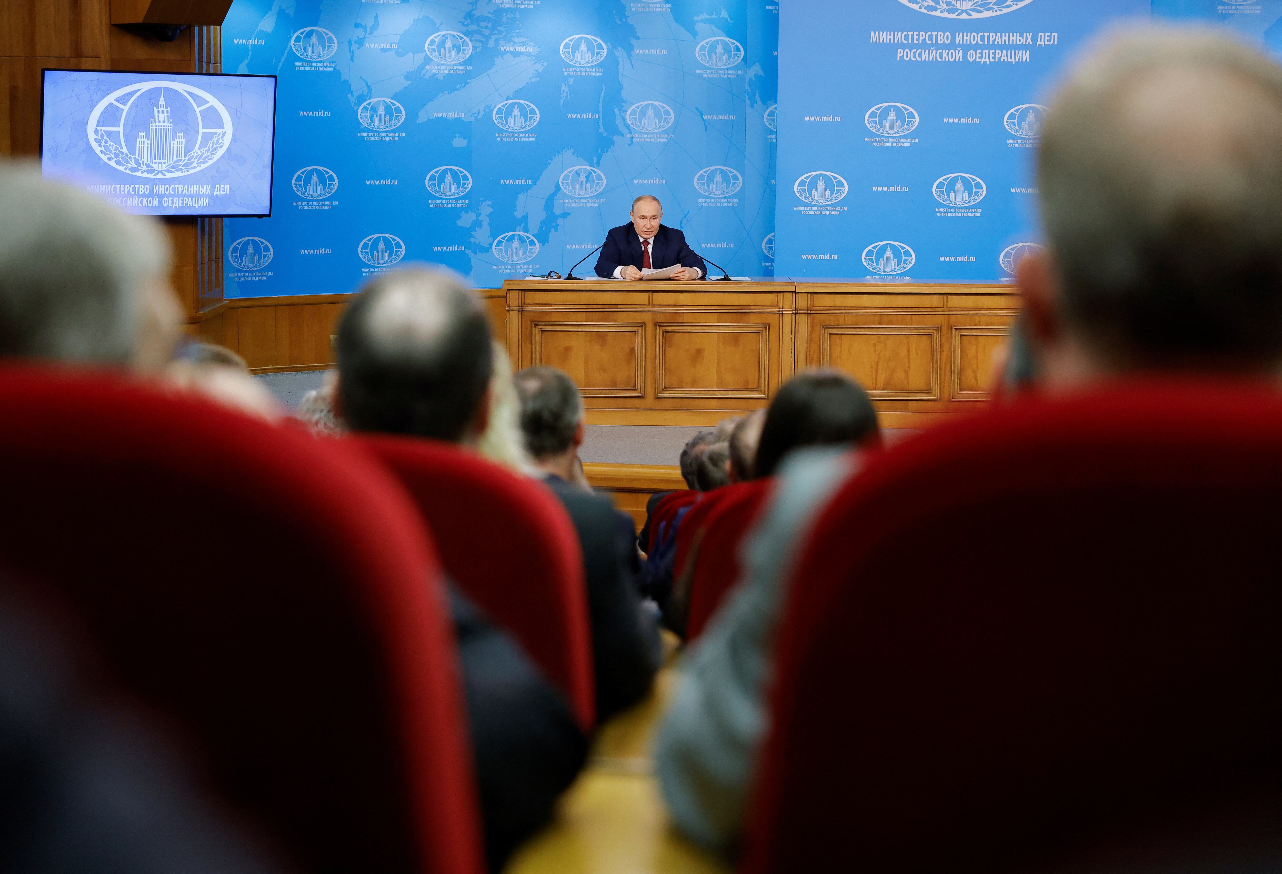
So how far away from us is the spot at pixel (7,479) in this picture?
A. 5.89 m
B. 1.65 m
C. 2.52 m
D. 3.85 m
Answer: C
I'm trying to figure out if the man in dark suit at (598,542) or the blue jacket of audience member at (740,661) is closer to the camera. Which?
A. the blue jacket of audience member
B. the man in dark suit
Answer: A
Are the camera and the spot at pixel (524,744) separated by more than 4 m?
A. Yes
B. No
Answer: B
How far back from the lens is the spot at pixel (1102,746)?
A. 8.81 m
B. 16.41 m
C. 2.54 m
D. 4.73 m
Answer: C
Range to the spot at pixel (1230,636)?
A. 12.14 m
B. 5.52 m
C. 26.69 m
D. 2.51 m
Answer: D
